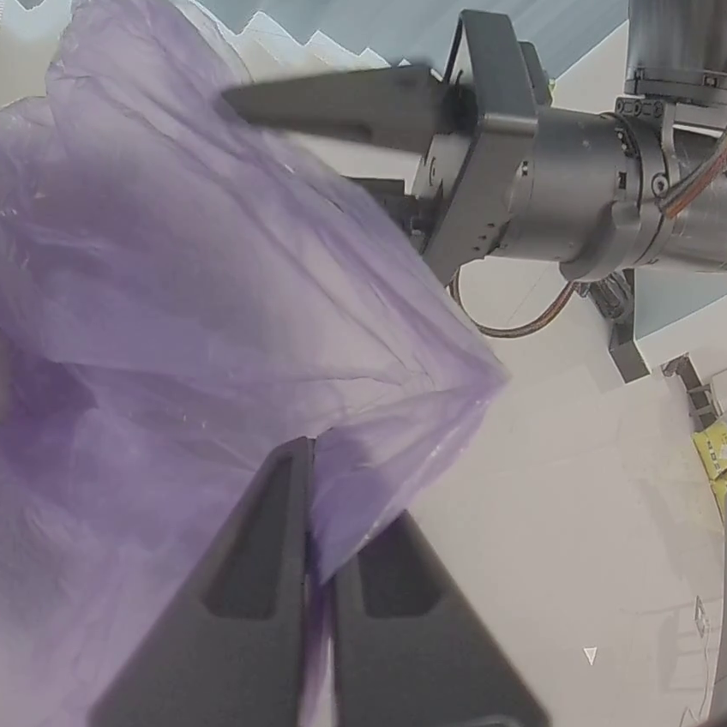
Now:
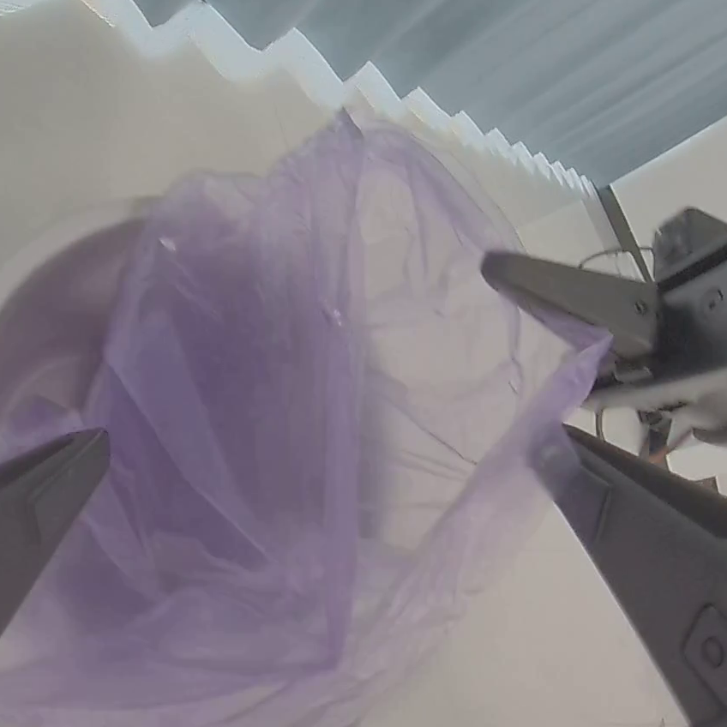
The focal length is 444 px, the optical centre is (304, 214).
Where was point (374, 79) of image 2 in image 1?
[268, 27]
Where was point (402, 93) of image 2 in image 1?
[302, 38]
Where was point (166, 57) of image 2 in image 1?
[46, 37]
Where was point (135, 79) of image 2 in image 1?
[17, 65]
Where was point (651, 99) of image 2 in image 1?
[555, 7]
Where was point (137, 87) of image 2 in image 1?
[21, 71]
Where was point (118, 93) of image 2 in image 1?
[2, 81]
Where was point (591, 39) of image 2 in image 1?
out of view
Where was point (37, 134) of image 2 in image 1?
out of view
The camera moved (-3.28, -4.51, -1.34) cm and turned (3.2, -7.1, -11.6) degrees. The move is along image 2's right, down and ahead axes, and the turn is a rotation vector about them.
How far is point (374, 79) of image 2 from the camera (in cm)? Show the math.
Same point in image 1: (268, 27)
Lens distortion: too large to triangulate
Estimated depth ≈ 84.6 cm
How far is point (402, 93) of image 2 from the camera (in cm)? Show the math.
Same point in image 1: (302, 38)
Lens distortion: too large to triangulate
Estimated depth ≈ 89.9 cm
